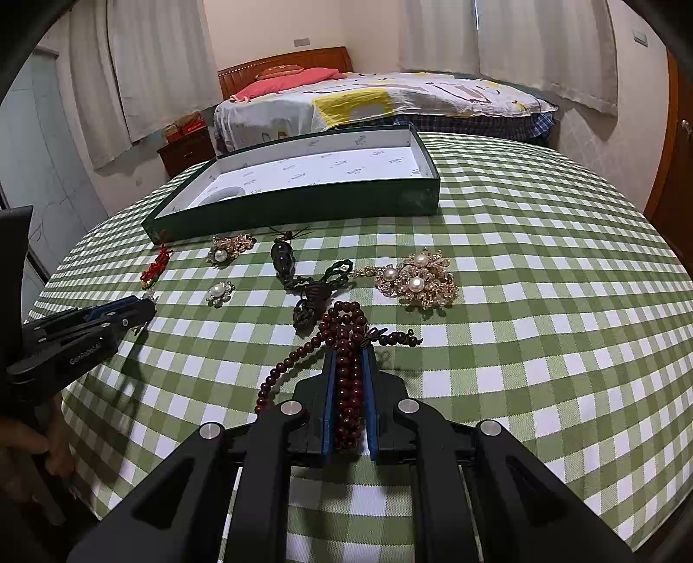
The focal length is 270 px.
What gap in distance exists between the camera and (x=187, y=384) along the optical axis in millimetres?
133

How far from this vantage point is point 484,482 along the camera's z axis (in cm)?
4.8

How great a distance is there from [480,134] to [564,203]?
0.787 m

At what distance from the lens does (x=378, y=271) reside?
17.6 centimetres

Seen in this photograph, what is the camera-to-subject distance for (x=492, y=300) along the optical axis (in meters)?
0.148

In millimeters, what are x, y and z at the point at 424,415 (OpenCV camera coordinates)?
(22, 37, 69)

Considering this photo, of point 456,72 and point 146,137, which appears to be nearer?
point 456,72

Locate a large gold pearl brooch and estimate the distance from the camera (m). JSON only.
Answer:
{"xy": [416, 279], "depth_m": 0.151}

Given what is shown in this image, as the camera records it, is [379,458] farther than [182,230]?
No

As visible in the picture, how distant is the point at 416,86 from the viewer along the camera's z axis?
0.686 metres

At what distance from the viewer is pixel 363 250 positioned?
194 mm

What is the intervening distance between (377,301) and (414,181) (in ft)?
0.337

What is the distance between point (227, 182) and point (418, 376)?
379 millimetres

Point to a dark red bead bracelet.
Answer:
(347, 329)

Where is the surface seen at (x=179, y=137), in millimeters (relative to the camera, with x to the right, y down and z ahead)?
(-1404, -1257, 1578)

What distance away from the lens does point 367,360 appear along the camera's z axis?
104mm

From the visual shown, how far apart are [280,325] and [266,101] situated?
35.31 inches

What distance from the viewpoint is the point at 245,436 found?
6.8 centimetres

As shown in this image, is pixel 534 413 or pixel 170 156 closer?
pixel 534 413
